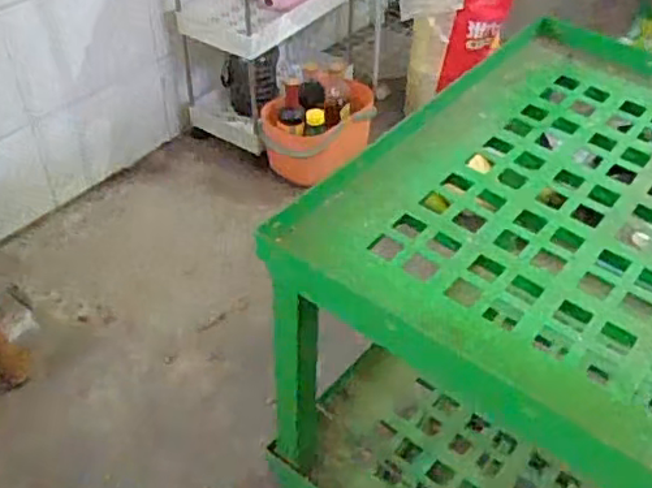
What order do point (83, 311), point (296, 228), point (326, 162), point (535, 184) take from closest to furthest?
1. point (296, 228)
2. point (535, 184)
3. point (83, 311)
4. point (326, 162)

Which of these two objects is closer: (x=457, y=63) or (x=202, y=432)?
(x=202, y=432)

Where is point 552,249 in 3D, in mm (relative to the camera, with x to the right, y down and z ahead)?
(191, 4, 623)

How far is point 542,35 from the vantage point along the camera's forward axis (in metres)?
0.84

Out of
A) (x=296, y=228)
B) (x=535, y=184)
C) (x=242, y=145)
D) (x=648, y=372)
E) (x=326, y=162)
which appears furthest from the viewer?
(x=242, y=145)

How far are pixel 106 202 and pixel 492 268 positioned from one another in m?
1.24

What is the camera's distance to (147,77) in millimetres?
1677

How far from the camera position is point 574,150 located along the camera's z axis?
0.72 m

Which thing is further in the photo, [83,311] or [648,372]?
[83,311]

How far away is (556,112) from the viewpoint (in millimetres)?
764

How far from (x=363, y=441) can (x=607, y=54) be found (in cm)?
51.6

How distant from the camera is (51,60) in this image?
1543 millimetres

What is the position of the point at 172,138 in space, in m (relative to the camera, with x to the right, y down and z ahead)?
(-0.367, -0.253, 1.781)

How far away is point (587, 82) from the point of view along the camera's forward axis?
0.79 meters

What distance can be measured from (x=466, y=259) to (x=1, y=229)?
127.7cm

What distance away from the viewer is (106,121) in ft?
5.50

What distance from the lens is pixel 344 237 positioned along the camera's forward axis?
621mm

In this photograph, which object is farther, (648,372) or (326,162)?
(326,162)

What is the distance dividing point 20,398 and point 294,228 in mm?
978

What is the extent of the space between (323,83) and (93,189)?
573mm

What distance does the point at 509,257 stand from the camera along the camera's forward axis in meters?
0.61

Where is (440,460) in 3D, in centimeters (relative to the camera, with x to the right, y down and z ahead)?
(12.5, 23.4, 82.6)

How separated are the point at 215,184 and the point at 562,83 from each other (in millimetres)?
1099
